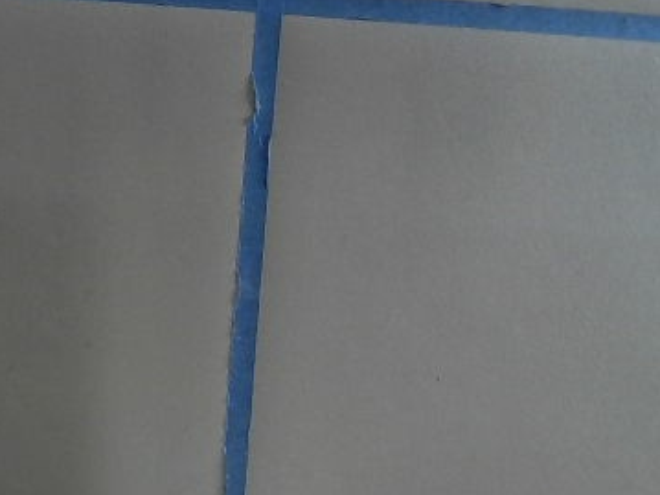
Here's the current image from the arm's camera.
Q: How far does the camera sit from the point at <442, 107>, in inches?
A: 13.5
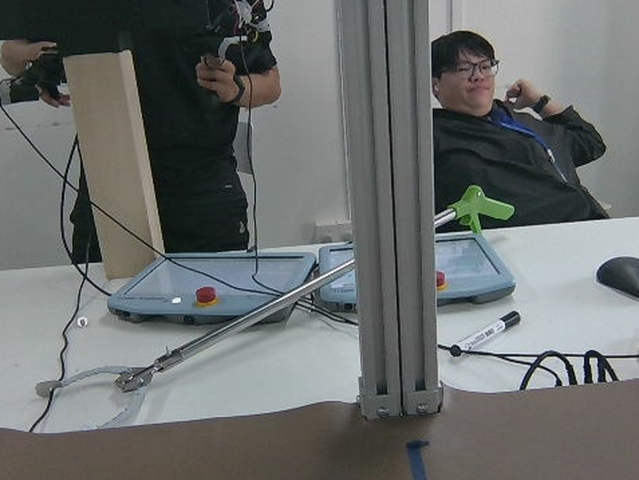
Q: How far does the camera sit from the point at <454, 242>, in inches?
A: 43.5
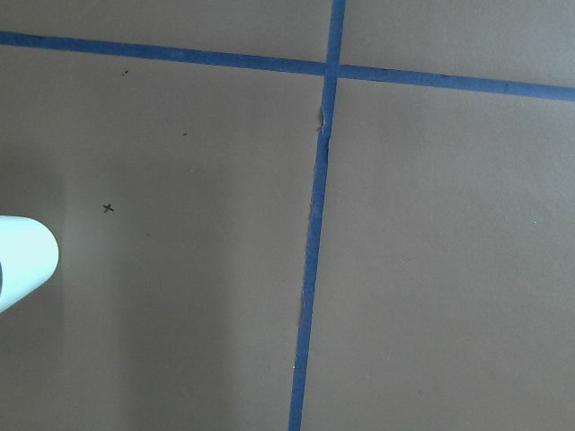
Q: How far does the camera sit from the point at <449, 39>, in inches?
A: 12.7
